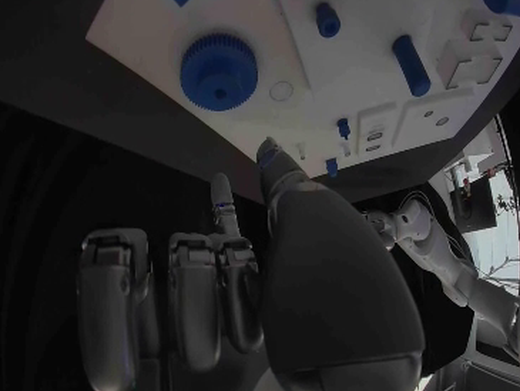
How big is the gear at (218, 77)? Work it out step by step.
True size ≈ 5.1 cm
Edges: (218, 33), (218, 110)
Size in pixels = 110 - 33 = 77 px
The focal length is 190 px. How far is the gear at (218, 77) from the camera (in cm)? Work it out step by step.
Distance from the camera = focal length · true size / size in pixels = 190 · 5.1 / 77 = 12.6 cm
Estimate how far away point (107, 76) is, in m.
0.111
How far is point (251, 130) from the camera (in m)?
0.221
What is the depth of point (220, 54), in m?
0.111
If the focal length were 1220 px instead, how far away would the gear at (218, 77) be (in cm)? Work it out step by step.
Distance from the camera = focal length · true size / size in pixels = 1220 · 5.1 / 77 = 80.8 cm
